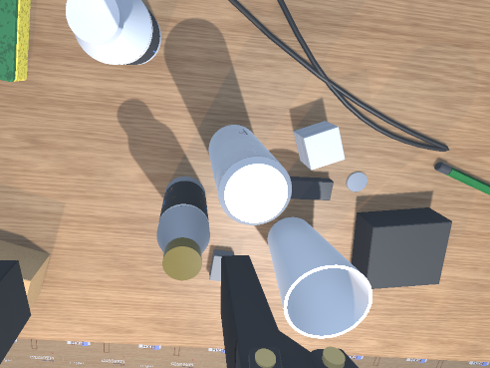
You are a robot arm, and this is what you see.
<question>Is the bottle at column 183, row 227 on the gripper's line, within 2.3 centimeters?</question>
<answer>no</answer>
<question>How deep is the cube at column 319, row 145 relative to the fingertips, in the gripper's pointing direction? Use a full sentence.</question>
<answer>For the fingertips to be even with the cube at column 319, row 145, the arm must advance 21.1 centimeters.</answer>
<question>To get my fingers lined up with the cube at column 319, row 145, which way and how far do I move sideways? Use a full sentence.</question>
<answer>Relative to the jaws, the side-to-side position of the cube at column 319, row 145 is 15.0 centimeters to the right.</answer>
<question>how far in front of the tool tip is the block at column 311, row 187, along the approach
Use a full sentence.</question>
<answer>The forward distance from the fingertips along the approach axis to the block at column 311, row 187 is 23.2 centimeters.</answer>
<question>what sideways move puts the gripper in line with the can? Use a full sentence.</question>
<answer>The lateral shift required before the jaws line up with the can is 6.3 centimeters to the right.</answer>
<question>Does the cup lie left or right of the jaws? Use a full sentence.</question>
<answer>With respect to the fingers, the cup is located on the right.</answer>
